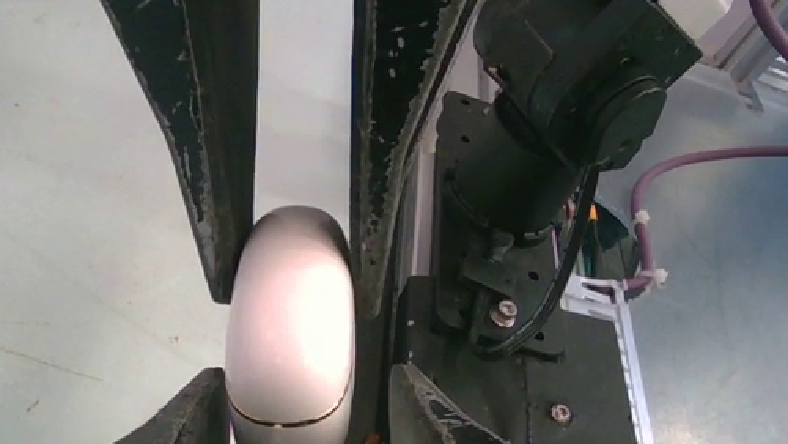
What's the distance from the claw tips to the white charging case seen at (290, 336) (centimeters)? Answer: 4.0 cm
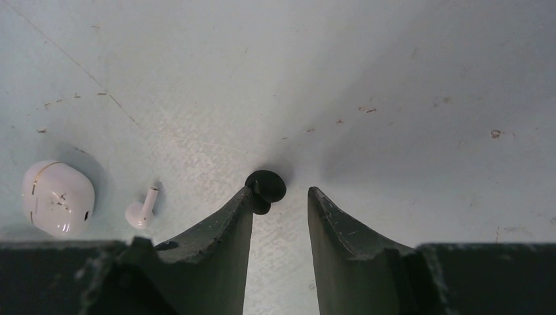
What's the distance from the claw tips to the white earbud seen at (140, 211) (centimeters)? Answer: 9.9 cm
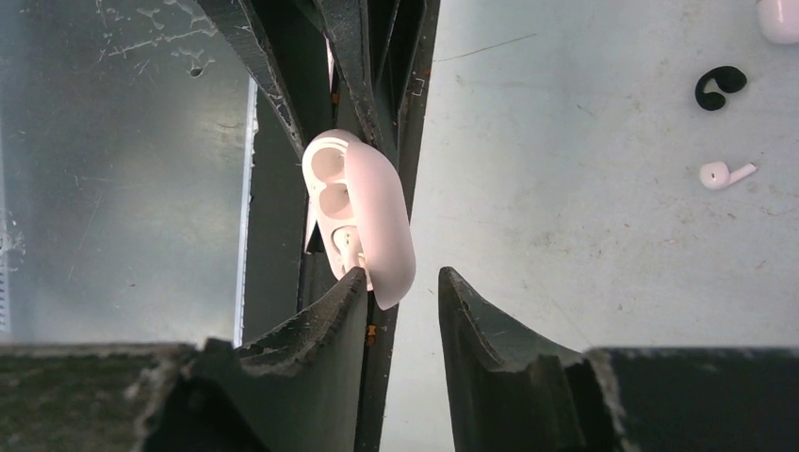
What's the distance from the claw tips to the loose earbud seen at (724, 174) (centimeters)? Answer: 23.9 cm
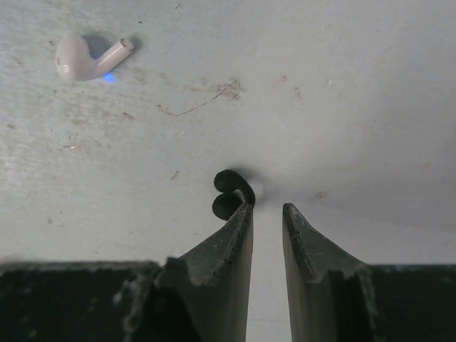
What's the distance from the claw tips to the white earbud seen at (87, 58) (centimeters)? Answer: 10.1 cm
